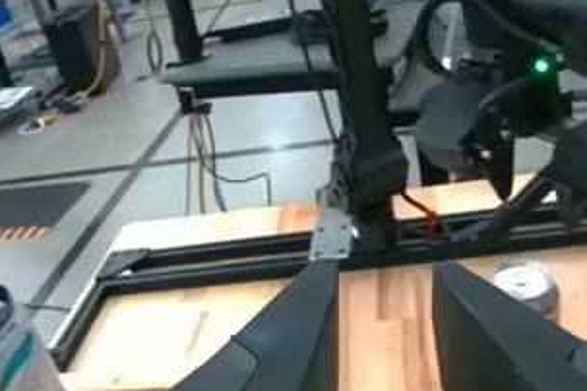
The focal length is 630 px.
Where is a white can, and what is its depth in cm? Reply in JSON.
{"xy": [524, 279], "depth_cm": 52.8}
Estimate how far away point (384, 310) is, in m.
0.708
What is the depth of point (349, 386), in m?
0.620
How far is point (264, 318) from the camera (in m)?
0.080
